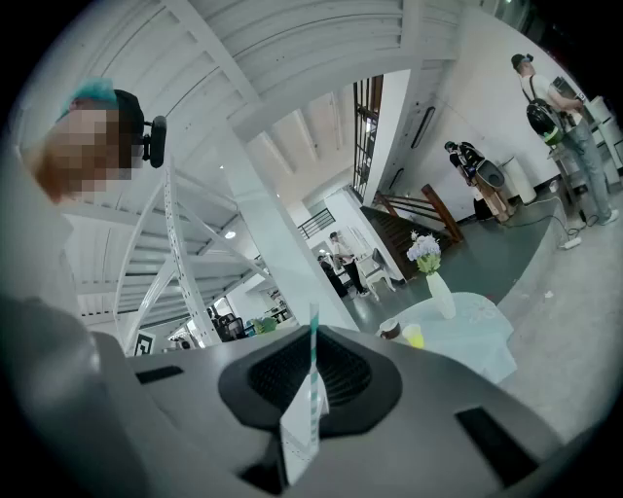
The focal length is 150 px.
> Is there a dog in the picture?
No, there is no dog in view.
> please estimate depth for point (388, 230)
370cm.
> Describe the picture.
A fisheye view from a gripper holding a striped straw and a white paper slip shows a bright indoor space with several people, a staircase and a table with a vase of flowers.
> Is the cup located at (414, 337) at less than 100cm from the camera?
Yes.
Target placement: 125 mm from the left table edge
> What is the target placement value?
The target placement is 125 mm from the left table edge.
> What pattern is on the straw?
The straw has teal and white stripes.
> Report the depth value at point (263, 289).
558cm.
